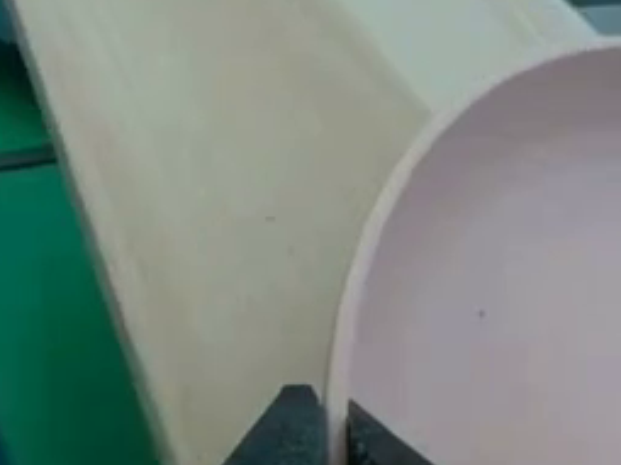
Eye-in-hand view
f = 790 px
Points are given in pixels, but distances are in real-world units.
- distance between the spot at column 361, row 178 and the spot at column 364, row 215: 0.013 meters.
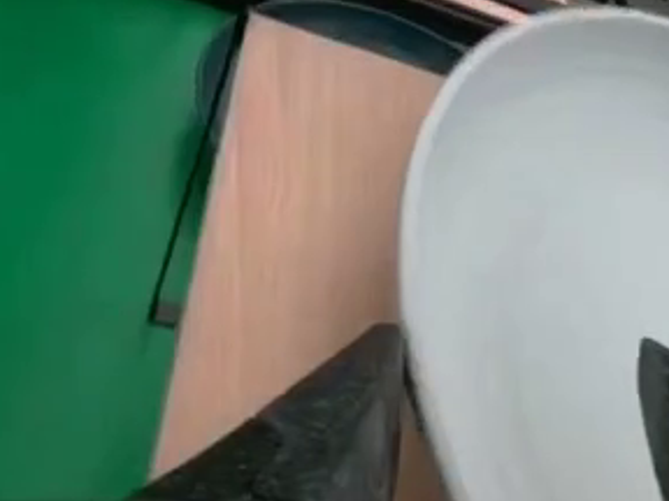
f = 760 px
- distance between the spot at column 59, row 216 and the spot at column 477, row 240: 0.211 meters.
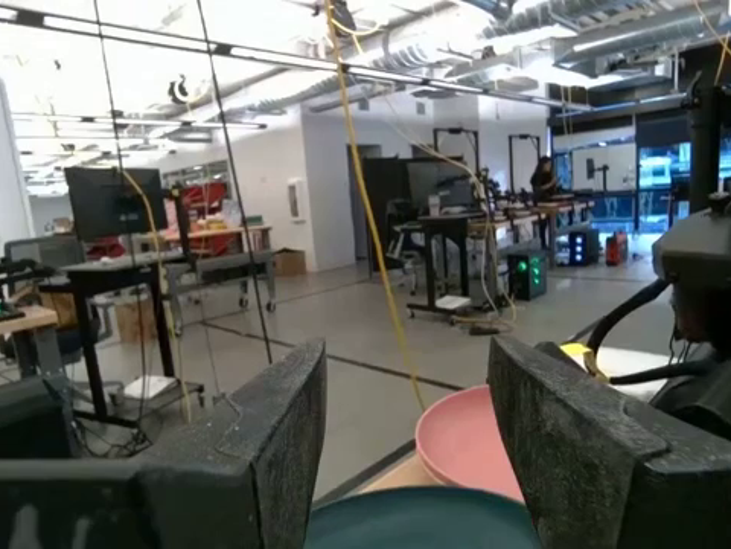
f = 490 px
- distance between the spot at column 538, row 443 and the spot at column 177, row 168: 6.287 meters.
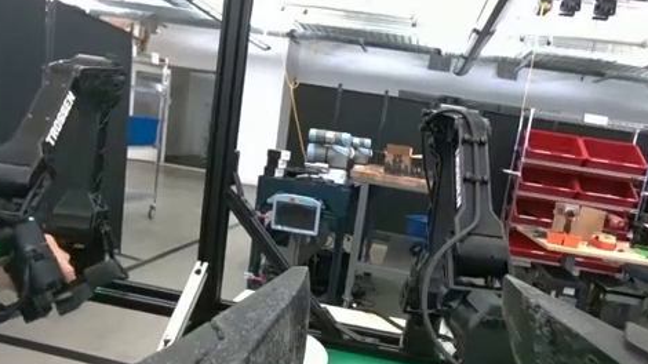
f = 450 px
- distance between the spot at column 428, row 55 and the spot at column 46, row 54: 3.596 meters.
